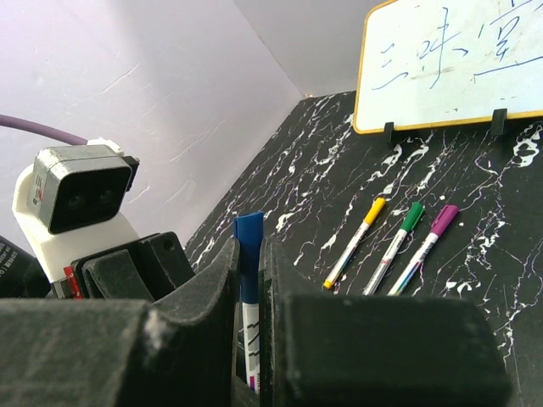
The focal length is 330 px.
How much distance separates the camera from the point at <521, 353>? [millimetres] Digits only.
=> 259
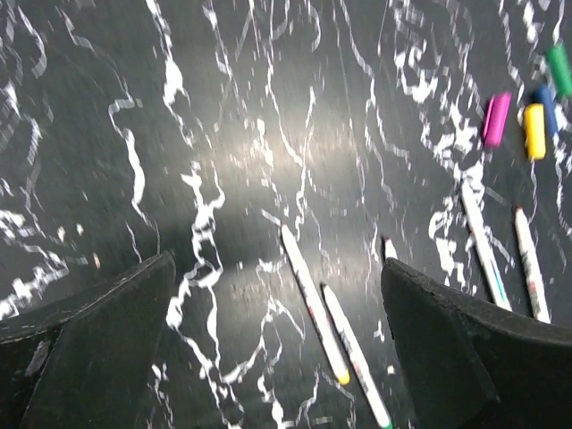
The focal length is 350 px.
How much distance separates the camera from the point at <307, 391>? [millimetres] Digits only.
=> 269
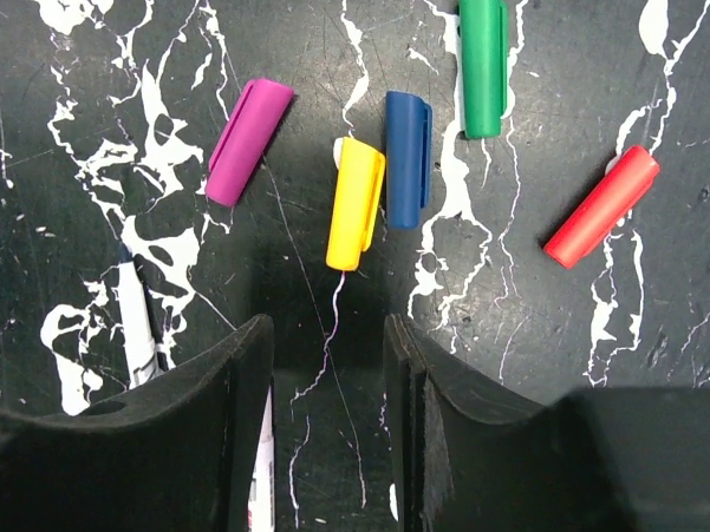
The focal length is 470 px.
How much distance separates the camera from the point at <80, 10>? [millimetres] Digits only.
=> 143
